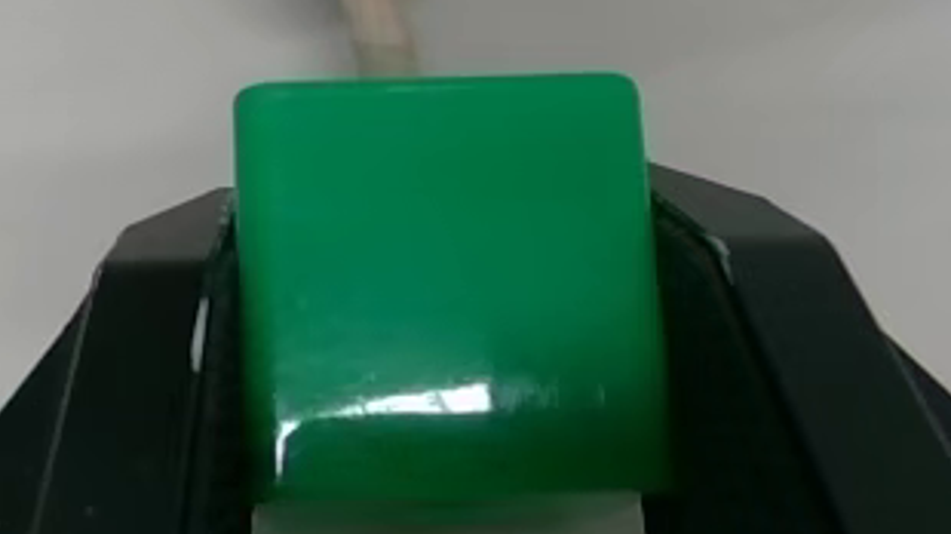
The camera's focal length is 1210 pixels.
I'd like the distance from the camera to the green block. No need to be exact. 8 cm
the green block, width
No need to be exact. 3 cm
